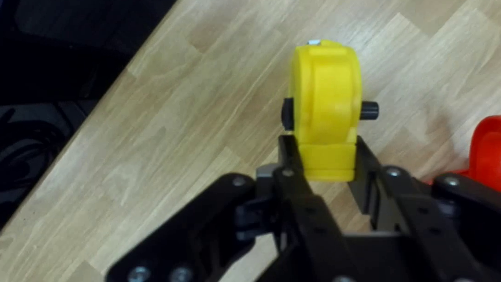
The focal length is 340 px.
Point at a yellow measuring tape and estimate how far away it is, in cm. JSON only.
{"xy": [328, 97], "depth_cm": 14.5}
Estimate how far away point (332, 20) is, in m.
0.229
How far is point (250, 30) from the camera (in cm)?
23.6
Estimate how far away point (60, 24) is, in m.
1.083
